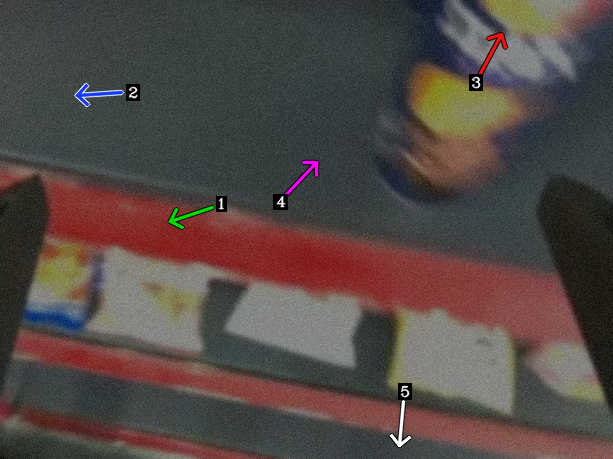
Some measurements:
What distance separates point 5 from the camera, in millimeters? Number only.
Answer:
1112
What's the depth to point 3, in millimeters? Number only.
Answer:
214
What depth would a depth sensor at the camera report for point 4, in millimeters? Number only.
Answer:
353
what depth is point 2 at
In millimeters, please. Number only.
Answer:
359
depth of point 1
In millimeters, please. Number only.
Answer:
342
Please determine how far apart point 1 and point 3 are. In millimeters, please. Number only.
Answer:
196
